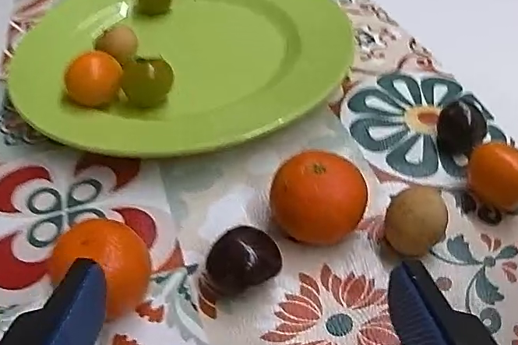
### Suppose the small orange @ (94, 74) gets bumped rightward in the photo. Does that move it toward the centre?
a: no b: yes
b

### If this image were projected onto a thin screen and watched from in front of the screen, would the tan fruit @ (414, 225) appear to the left or right of the small orange @ (94, 74)?
a: right b: left
a

